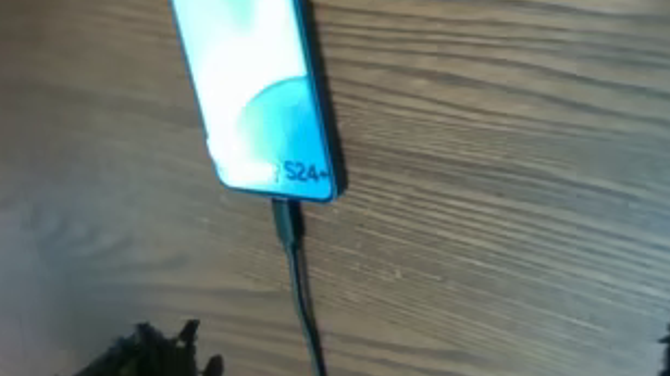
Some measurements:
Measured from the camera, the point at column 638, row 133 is 21.8 cm away.
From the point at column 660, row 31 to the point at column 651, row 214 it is 6.3 cm.
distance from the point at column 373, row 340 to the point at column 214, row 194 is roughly 10.9 cm
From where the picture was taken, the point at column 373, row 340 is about 34.3 cm away.
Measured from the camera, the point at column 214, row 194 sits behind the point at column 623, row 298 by 12.4 cm.
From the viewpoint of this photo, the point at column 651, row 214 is 22.8 cm away.
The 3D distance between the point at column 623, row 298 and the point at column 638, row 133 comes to 6.5 cm.
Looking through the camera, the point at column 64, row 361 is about 57.4 cm away.
